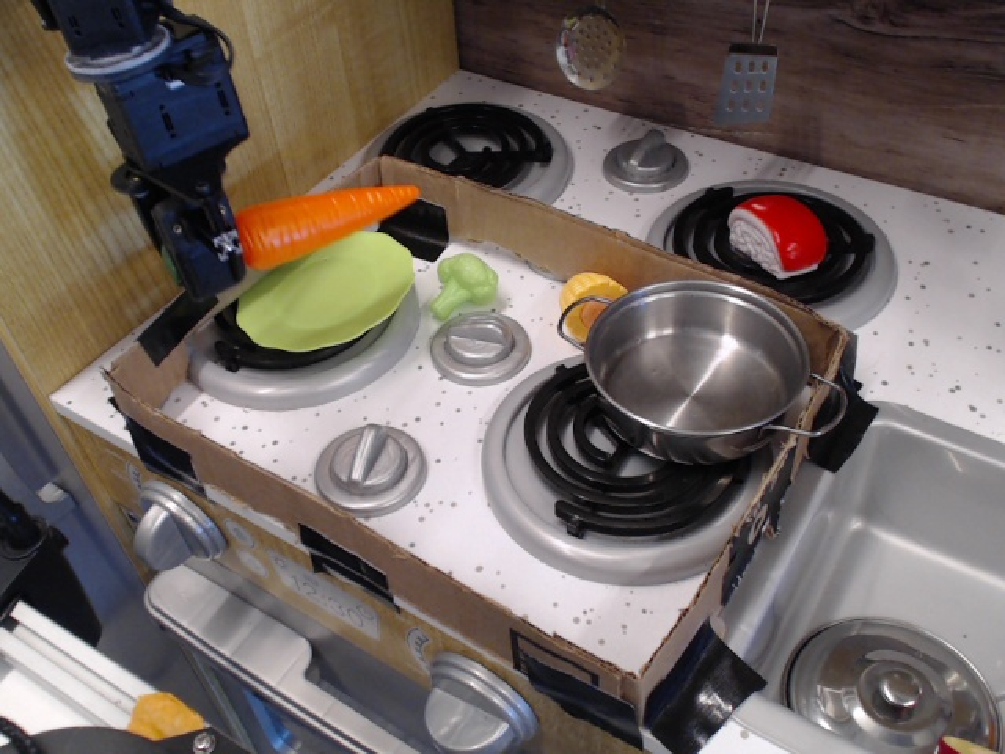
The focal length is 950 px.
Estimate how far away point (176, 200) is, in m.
0.387
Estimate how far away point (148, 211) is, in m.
0.417
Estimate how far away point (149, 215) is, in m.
0.418
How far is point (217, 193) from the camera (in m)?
0.364
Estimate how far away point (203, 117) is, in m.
0.385
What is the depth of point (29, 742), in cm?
27.1
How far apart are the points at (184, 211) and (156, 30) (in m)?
0.070
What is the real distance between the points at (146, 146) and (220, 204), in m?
0.036
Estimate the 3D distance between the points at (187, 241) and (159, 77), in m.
0.065
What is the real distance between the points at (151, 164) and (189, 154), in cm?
1.6
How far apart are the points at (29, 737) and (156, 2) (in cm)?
25.6
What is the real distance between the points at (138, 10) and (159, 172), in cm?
6.1
